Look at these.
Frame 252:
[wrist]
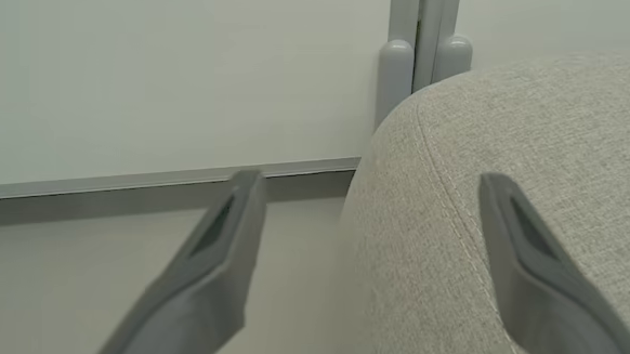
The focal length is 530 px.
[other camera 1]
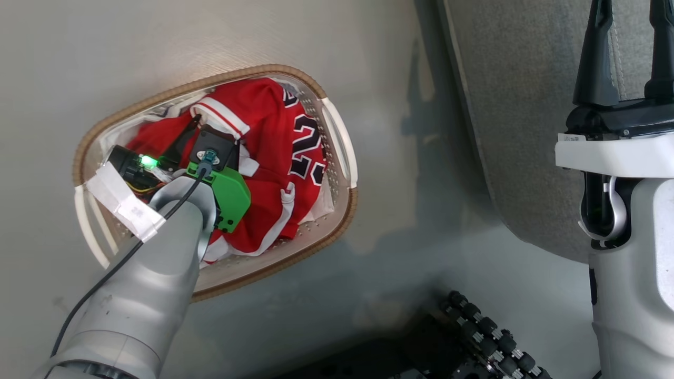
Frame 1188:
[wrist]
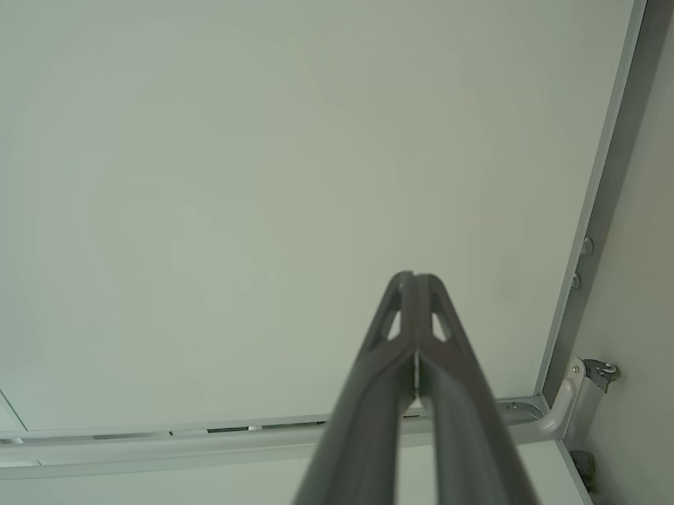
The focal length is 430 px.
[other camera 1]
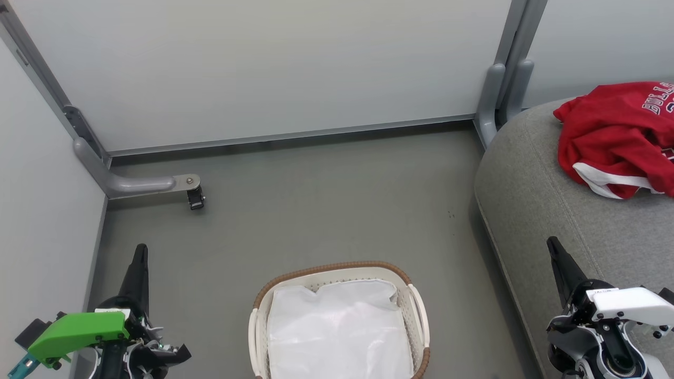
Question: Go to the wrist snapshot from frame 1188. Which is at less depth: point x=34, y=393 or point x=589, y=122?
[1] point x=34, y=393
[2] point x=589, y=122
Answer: 2

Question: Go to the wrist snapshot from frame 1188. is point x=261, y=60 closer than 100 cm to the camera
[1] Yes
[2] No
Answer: 1

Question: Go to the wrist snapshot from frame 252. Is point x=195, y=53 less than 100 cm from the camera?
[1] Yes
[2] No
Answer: 1

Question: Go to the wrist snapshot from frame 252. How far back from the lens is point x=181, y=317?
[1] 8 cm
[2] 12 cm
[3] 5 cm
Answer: 1

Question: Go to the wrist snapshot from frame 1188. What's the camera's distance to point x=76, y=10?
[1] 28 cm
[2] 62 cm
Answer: 2

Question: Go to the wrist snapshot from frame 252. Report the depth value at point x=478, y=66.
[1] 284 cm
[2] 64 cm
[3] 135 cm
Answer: 2

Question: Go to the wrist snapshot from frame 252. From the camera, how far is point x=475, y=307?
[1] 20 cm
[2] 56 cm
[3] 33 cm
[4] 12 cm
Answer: 1

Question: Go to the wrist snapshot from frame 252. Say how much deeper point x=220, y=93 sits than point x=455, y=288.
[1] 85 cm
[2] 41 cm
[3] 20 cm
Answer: 2

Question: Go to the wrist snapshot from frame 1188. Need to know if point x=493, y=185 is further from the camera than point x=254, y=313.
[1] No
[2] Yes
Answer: 1

